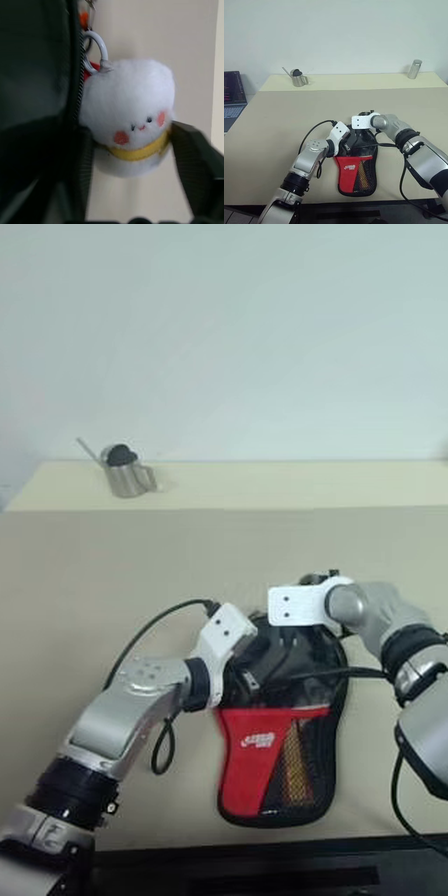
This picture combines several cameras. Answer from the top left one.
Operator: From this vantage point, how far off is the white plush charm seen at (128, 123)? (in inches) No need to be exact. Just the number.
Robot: 3
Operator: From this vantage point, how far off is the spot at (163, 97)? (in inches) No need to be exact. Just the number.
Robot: 3
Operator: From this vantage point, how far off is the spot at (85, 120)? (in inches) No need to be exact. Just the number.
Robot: 3
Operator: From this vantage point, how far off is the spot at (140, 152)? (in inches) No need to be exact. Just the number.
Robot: 4
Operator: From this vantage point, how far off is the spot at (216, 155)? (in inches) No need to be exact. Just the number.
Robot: 3
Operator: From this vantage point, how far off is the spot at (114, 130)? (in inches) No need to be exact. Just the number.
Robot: 3
